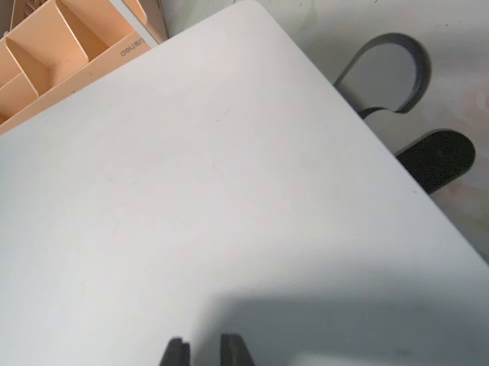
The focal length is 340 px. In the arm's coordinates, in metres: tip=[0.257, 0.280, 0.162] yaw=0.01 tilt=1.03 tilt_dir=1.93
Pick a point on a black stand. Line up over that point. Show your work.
Black stand: at (436, 159)
Spot straight below the gripper: (213, 350)
Gap right in the image: about 0.091 m
Gap up in the image: about 0.103 m
Image right, in the arm's axes = (cos(yaw), sin(yaw)) = (cos(0.01), sin(0.01)) = (1.000, 0.010)
Image up, in the arm's axes = (-sin(yaw), cos(yaw)) = (-0.010, 1.000)
Move = gap right * image right + gap up * image up = 0.091 * (1.000, 0.010) + 0.103 * (-0.010, 1.000) = (0.090, 0.104) m
New position = tip + move = (0.257, 0.280) + (0.090, 0.104) = (0.347, 0.384) m
Length of the move = sqrt(0.090^2 + 0.104^2) = 0.138 m
Lined up before moving (within 0.02 m)? 0.138 >= 0.02, so no
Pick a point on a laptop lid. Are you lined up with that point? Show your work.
Laptop lid: at (128, 222)
Spot straight below the gripper: (213, 350)
Gap right in the image: about -0.038 m
Gap up in the image: about 0.042 m
Image right, in the arm's axes = (cos(yaw), sin(yaw)) = (cos(0.01), sin(0.01)) = (1.000, 0.010)
Image up, in the arm's axes = (-sin(yaw), cos(yaw)) = (-0.010, 1.000)
Move = gap right * image right + gap up * image up = -0.038 * (1.000, 0.010) + 0.042 * (-0.010, 1.000) = (-0.038, 0.042) m
New position = tip + move = (0.257, 0.280) + (-0.038, 0.042) = (0.219, 0.322) m
Length of the move = sqrt((-0.038)^2 + 0.042^2) = 0.057 m
Lined up (within 0.02 m)? 0.057 >= 0.02, so no
